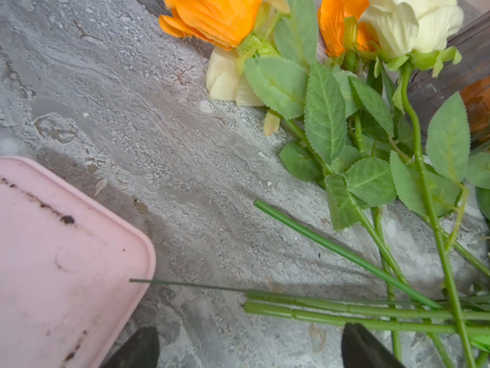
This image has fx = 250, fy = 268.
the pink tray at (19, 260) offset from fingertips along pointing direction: 0.6 in
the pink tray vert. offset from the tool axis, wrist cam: up: 0.8 in
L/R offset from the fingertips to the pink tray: left: 3.6 in
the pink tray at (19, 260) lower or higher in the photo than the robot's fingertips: higher
